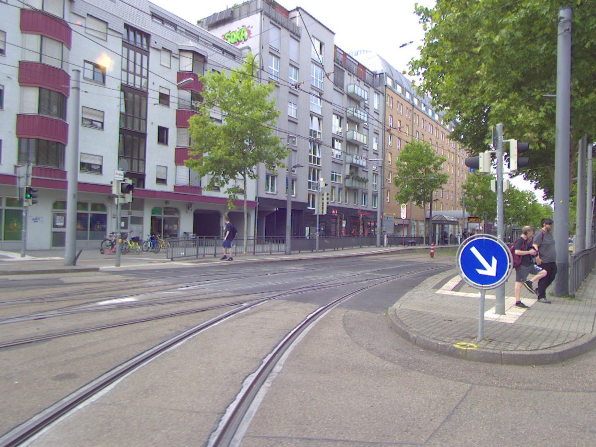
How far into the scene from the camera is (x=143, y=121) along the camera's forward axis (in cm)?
2958

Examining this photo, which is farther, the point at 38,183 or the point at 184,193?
the point at 184,193

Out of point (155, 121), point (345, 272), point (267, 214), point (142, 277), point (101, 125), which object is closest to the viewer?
point (142, 277)

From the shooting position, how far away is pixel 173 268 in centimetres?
1434

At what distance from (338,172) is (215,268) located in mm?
39126

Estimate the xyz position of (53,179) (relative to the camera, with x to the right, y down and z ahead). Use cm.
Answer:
(-1360, -234, 2313)

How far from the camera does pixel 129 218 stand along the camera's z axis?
93.6 ft

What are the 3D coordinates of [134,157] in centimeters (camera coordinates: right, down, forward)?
(-1127, -432, 2876)

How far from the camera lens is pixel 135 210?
94.5 feet

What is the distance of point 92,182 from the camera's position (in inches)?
983

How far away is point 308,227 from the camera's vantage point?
46.6 metres

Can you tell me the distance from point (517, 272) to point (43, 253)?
20907 mm

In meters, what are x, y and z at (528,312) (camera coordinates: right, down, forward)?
(4.30, 1.60, 8.00)

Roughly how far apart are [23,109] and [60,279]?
16627 mm

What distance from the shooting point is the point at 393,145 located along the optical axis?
2608 inches

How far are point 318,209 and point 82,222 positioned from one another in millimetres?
14840

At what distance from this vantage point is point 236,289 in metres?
10.1

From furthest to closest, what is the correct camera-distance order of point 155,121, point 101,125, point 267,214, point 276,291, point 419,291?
point 267,214
point 155,121
point 101,125
point 419,291
point 276,291

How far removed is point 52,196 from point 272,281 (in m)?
18.9

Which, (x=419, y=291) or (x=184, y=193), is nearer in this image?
(x=419, y=291)

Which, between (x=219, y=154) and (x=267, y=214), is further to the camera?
(x=267, y=214)

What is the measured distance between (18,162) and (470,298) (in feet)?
77.7

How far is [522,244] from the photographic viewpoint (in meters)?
8.88
